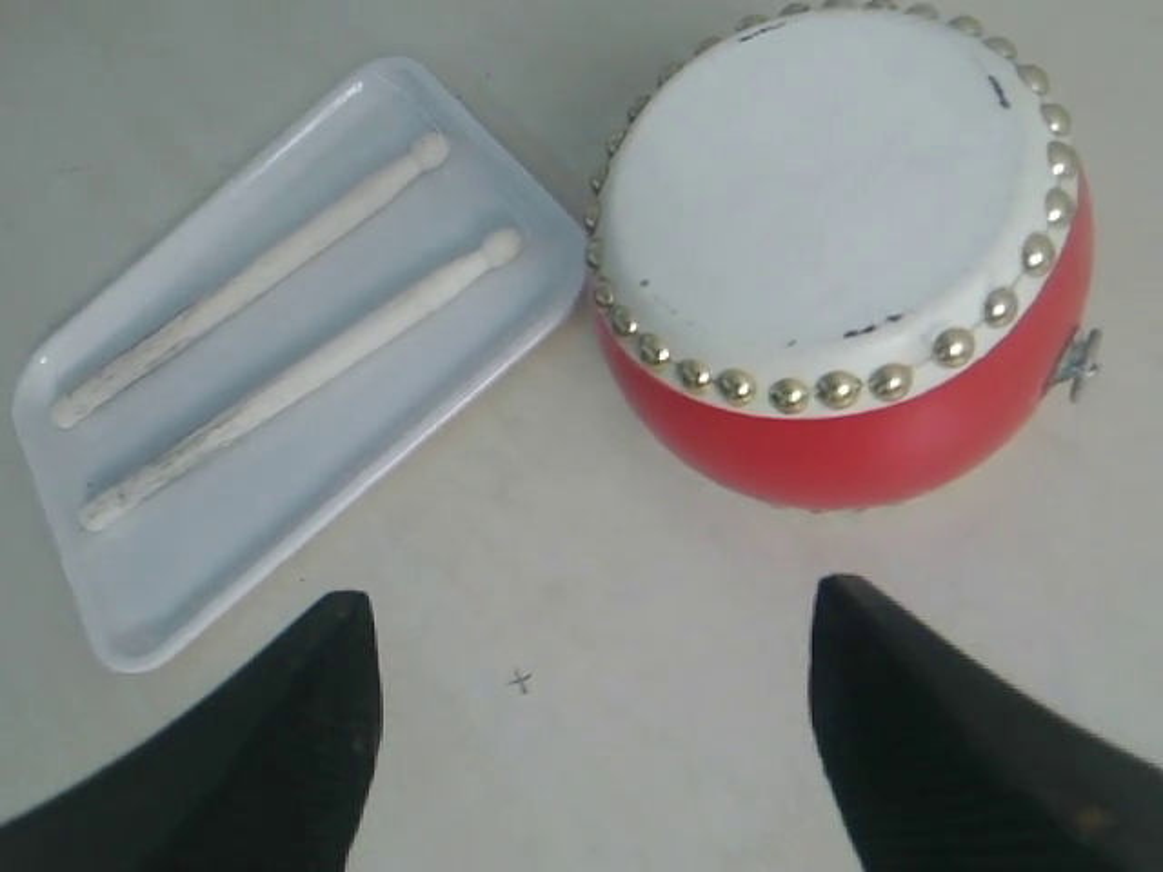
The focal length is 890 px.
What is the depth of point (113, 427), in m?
0.42
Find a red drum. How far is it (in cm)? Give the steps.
Pixel: (851, 255)
Endpoints: (594, 276), (1092, 235)
Apparent size = √((1092 − 594)² + (276 − 235)²) = 500 px
Real size ≈ 12.3 cm
Distance = focal length × real size ÷ apparent size = 890 × 12.3 ÷ 500 = 21.9 cm
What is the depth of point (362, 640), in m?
0.11
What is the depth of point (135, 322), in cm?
44.3
